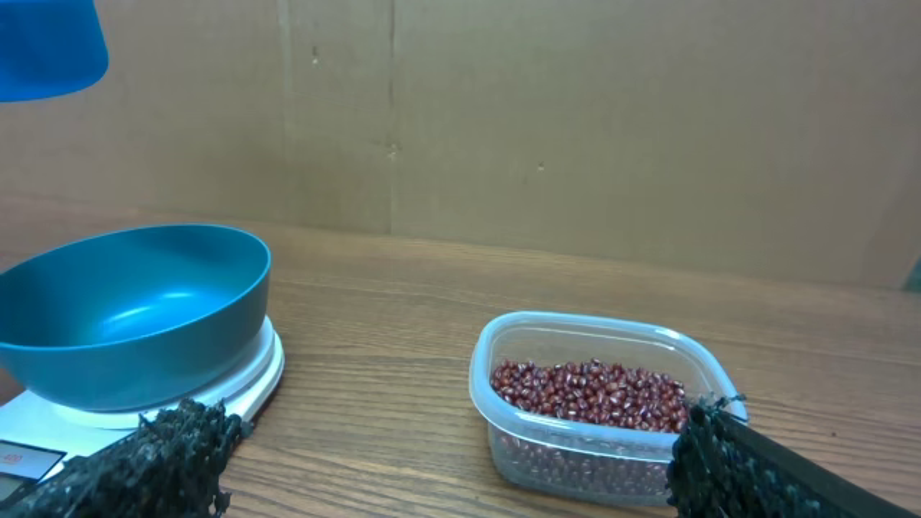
[request] What's the left-right separation from the fingertips to the bowl at x=133, y=308? No need to be exact.
[reply] left by 26 cm
[request] After a 40 cm push forward along its pointing axis, is the end effector still shy of the bowl at x=133, y=308? Yes or no?
[reply] no
